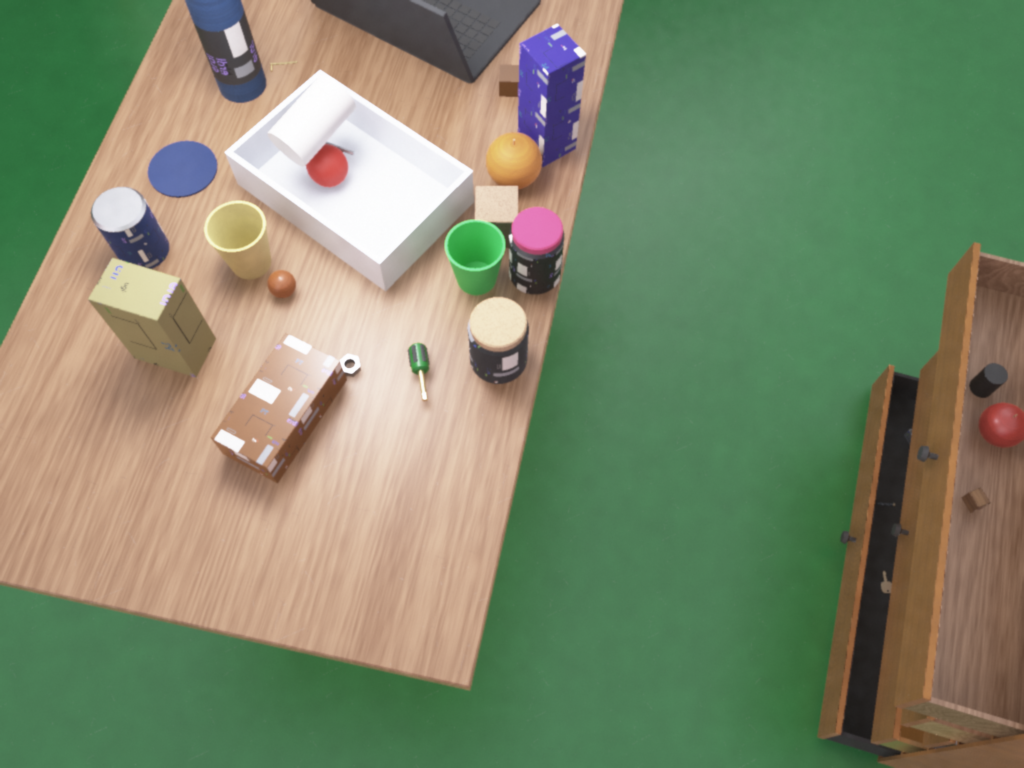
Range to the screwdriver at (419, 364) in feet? 4.2ft
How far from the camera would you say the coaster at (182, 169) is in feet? 4.7ft
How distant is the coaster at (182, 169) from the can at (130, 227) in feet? 0.7ft
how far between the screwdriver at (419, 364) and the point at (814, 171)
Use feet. 5.2ft
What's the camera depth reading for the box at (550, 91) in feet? 4.3ft
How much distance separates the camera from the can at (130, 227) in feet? 4.2ft
